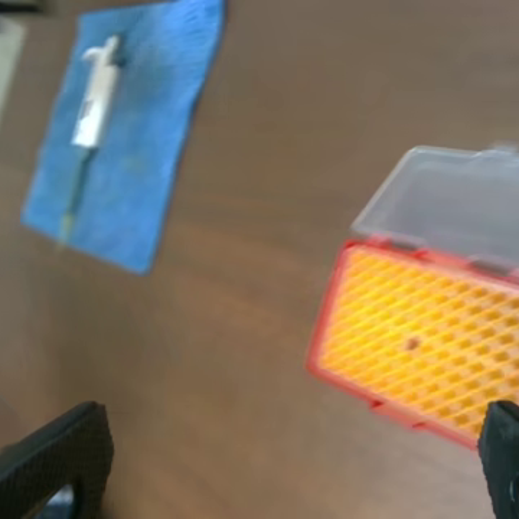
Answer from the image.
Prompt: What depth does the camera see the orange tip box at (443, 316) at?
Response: It's roughly 252 millimeters from the lens.

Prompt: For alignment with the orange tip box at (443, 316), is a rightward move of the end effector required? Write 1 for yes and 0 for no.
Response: 1

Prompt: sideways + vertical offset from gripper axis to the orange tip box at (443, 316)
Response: The gripper should go 77 millimeters right and 70 millimeters down.

